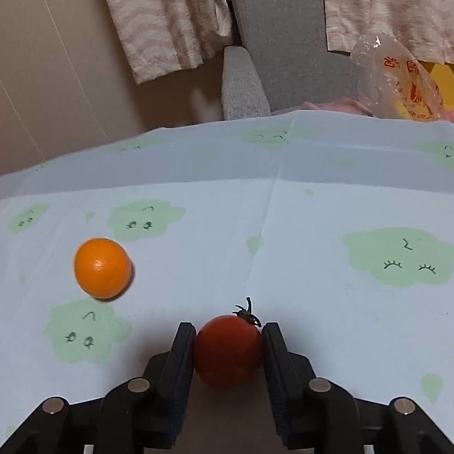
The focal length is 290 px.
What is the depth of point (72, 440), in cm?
5.9
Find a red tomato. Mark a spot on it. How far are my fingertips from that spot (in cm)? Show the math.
Where the fingertips would meet: at (229, 333), depth ≈ 12.9 cm
Red tomato: at (228, 355), depth ≈ 10.3 cm
Forward = object depth - fingertip depth = 10.3 - 12.9 = -2.6 cm
Right of the fingertips ≈ 0.0 cm
Down from the fingertips ≈ 0.2 cm
Distance = sqrt(forward^2 + right^2 + down^2) = sqrt((-2.6)^2 + 0.0^2 + 0.2^2) = 2.6 cm
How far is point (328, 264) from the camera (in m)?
0.147
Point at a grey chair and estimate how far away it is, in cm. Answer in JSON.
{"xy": [281, 22], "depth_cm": 55.8}
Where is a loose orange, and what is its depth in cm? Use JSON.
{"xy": [102, 268], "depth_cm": 15.0}
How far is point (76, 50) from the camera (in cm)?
79.7
